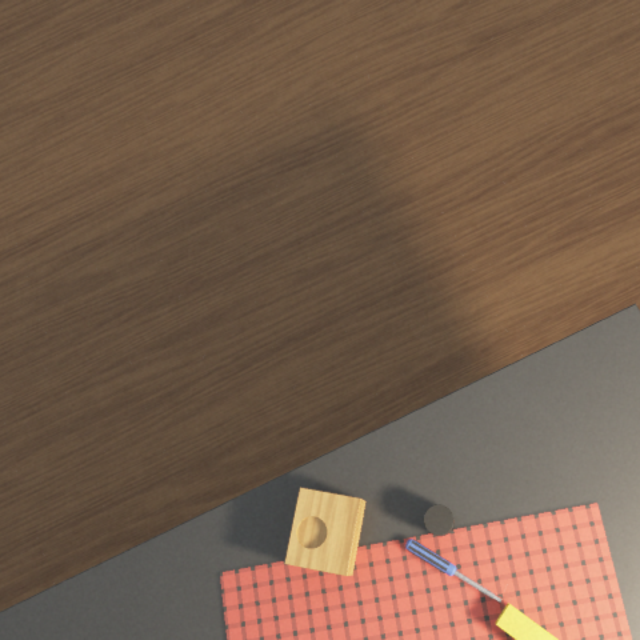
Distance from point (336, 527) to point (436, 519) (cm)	12
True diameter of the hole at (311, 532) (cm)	4
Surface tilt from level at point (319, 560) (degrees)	0
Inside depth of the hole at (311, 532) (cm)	1
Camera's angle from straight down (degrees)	20
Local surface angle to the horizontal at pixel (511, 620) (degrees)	0
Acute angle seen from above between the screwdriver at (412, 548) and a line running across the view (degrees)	32
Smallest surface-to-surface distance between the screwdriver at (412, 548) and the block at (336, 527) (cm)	6
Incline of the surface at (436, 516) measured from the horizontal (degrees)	0
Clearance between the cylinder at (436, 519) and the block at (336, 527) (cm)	8
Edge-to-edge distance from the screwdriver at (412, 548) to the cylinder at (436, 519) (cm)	2
